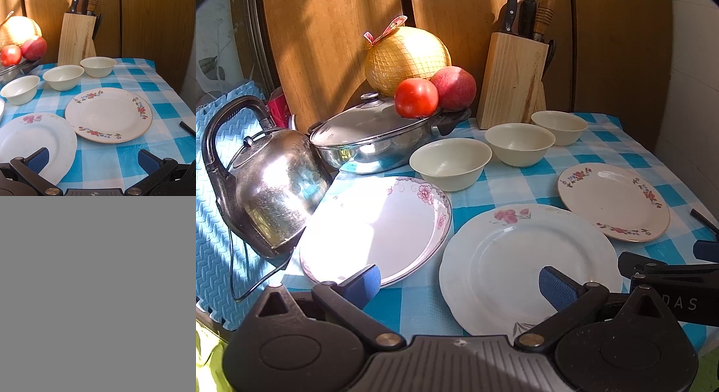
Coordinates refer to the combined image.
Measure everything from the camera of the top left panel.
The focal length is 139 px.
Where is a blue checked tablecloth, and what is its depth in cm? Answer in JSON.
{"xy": [159, 85], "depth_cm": 38.5}
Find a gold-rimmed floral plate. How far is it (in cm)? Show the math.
Pixel: (108, 114)
Endpoints: (64, 115), (152, 115)
Size in pixels = 152 − 64 = 88 px
Real size ≈ 17.1 cm
Distance = focal length × real size ÷ size in pixels = 139 × 17.1 ÷ 88 = 27.0 cm
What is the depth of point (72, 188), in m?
0.17
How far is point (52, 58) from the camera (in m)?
0.54
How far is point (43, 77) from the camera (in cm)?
34.7
